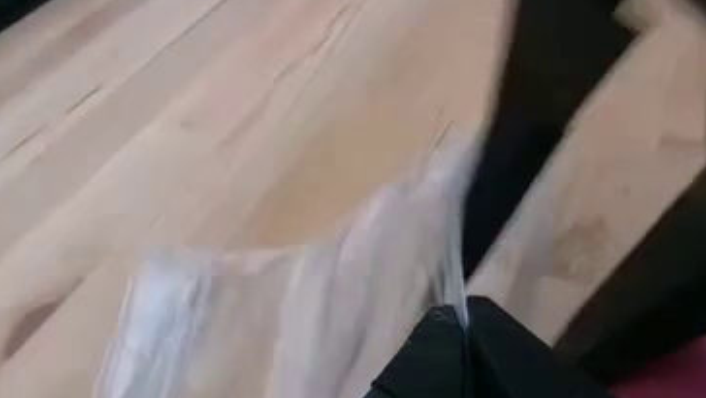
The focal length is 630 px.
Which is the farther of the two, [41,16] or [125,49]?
[41,16]

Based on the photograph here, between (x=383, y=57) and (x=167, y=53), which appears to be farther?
(x=167, y=53)

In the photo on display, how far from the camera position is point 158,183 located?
0.278 metres

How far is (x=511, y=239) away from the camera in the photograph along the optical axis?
8.37 inches

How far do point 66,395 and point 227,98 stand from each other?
6.31 inches

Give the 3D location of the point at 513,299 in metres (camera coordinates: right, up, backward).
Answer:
(0.051, -0.032, -0.195)

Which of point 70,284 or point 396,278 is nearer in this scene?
point 396,278

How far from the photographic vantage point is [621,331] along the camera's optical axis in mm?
124

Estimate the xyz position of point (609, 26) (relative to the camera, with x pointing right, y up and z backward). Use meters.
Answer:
(0.042, 0.028, -0.100)

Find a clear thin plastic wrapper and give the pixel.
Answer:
[286,329]

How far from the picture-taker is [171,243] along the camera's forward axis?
0.248 meters

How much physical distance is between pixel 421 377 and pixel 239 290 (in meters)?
0.156

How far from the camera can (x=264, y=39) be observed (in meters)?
0.353

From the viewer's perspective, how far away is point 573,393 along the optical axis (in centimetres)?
6.9

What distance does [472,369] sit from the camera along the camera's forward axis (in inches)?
3.33

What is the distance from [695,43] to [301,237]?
19.3 cm

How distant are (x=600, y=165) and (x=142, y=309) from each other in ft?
0.571

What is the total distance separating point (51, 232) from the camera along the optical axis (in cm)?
27.0
